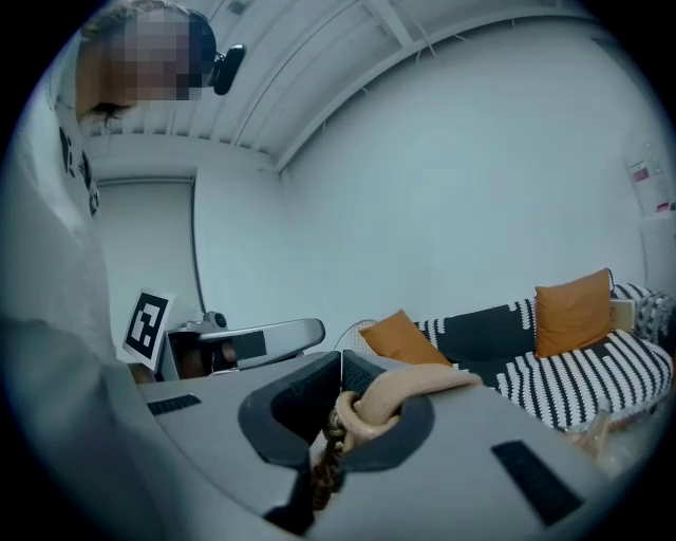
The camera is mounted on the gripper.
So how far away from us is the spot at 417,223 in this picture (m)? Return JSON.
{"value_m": 1.10}
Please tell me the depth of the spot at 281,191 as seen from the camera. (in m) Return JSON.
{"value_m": 1.91}
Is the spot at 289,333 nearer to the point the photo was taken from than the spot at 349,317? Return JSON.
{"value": true}
